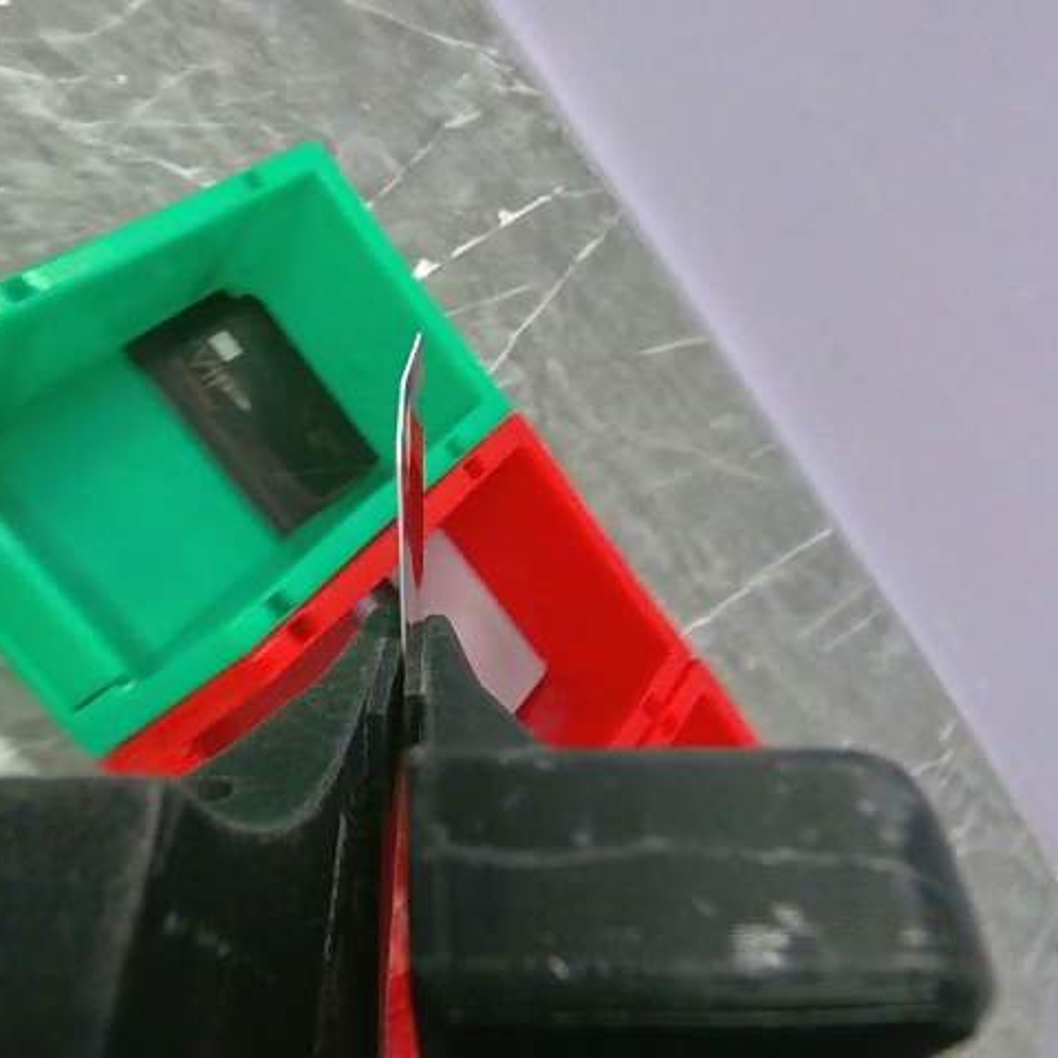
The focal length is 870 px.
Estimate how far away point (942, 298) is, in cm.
46.9
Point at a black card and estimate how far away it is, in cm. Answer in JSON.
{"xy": [252, 408], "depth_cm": 34.6}
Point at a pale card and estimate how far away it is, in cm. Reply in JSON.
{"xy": [483, 631], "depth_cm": 37.6}
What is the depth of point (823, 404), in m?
0.545
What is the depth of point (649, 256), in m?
0.529
